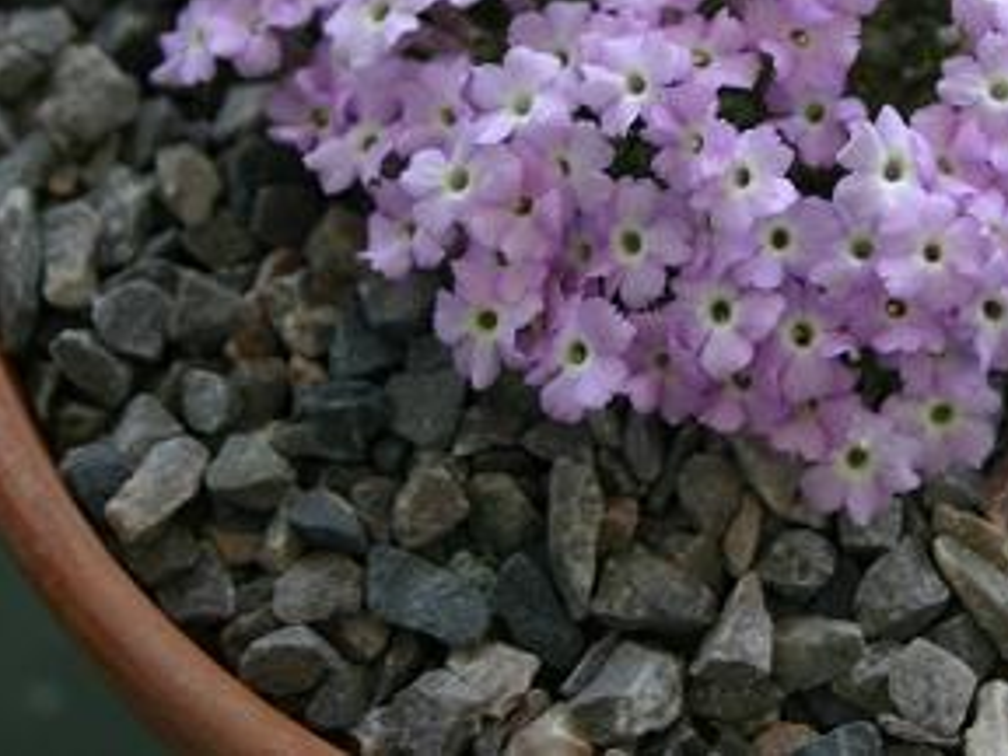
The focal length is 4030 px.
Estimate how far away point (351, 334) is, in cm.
44.8
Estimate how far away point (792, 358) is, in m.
0.428
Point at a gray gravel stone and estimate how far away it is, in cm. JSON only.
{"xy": [15, 267], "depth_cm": 45.0}
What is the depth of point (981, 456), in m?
0.440
